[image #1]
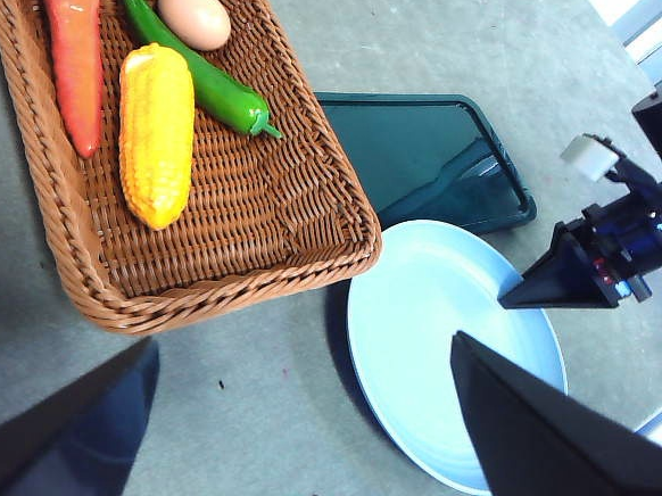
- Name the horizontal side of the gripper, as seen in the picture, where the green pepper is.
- left
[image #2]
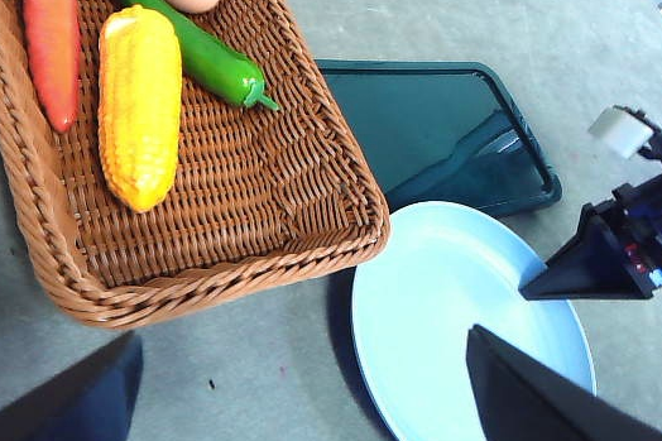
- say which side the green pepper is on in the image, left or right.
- left
